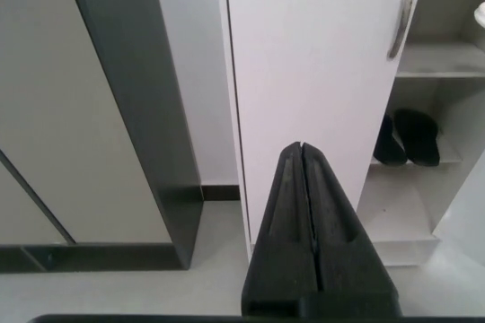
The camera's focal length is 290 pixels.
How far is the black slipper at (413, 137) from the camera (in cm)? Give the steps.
True size ≈ 8.2 cm
Edge pixels: (401, 138), (436, 136)
Size in the image = √((436 − 401)² + (138 − 136)²) = 35 px
Depth = focal length × true size ÷ size in the image = 290 × 8.2 ÷ 35 = 67.9 cm
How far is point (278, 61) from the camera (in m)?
0.43
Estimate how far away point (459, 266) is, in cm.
86.5
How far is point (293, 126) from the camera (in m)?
0.51
